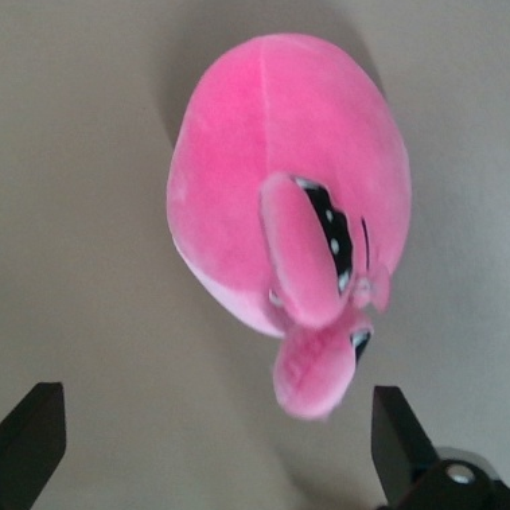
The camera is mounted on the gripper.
- up or down, tool frame, gripper line to the pink toy near column 281, row 182, how far
[millimeters]
- Up by 74 millimetres
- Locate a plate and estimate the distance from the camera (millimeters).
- Not in frame
